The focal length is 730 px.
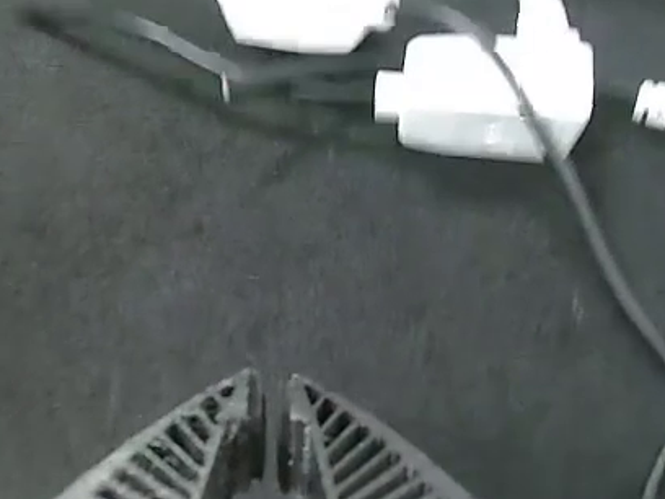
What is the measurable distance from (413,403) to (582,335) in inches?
1.74

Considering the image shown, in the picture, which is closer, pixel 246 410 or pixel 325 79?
pixel 246 410

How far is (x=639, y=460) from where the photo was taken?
16.2 centimetres

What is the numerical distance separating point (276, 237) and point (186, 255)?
0.91 inches

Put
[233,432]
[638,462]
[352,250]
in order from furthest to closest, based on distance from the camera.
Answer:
[352,250] > [638,462] > [233,432]

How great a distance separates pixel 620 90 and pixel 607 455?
10.4cm

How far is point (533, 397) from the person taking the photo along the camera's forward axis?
0.168 m

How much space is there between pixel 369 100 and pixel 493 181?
42mm

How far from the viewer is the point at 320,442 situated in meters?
0.110

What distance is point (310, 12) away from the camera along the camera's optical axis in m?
0.218

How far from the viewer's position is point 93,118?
20.7 cm

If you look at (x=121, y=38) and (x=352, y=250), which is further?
(x=121, y=38)

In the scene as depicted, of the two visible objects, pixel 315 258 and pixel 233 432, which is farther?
pixel 315 258

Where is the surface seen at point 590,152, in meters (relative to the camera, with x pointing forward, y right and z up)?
(0.199, 0.070, 0.026)

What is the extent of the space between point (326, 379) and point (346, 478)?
7.0cm

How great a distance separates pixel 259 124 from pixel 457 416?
0.095 m

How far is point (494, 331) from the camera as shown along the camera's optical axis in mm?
175

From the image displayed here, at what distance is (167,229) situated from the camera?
0.190 m

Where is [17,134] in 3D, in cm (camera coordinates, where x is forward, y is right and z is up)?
(20.5, -8.6, 3.1)

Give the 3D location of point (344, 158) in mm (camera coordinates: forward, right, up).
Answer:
(198, 3, 24)

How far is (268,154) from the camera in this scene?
0.200 m

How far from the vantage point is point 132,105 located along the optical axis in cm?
20.9

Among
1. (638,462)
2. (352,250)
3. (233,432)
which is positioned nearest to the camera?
(233,432)
